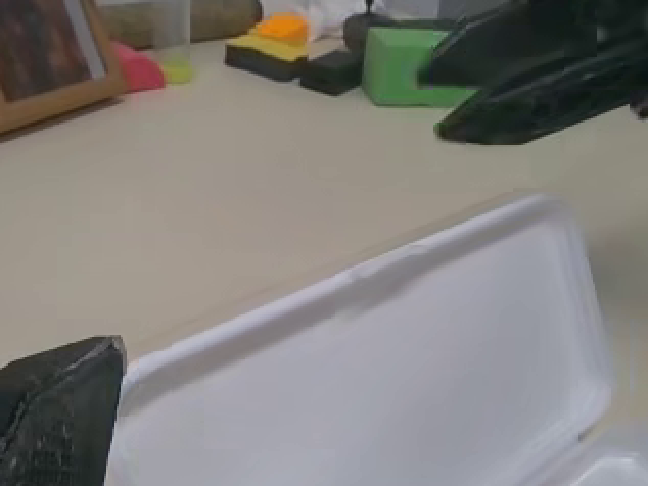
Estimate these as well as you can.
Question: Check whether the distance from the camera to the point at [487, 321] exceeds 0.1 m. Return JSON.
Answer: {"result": true}

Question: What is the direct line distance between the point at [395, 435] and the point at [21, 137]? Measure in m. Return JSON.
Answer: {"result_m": 0.396}

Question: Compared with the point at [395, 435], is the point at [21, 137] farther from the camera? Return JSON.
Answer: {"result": true}

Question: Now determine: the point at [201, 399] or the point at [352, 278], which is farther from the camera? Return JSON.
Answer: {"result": "point at [352, 278]"}

